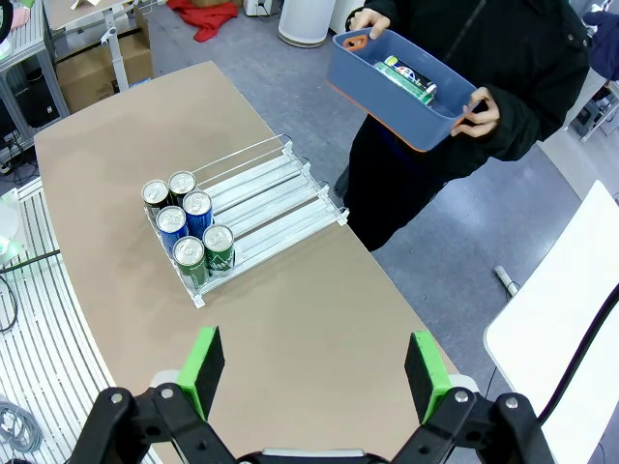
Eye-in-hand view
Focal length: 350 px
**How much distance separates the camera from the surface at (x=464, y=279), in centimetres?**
approx. 186.9 centimetres

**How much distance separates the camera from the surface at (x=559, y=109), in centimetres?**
approx. 58.3 centimetres

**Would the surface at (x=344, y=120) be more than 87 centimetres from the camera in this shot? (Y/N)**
Y

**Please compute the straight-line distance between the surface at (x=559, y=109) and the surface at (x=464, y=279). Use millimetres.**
approx. 1427 millimetres

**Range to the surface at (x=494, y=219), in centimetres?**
approx. 211.2 centimetres

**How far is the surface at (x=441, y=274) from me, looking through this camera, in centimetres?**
approx. 185.5 centimetres

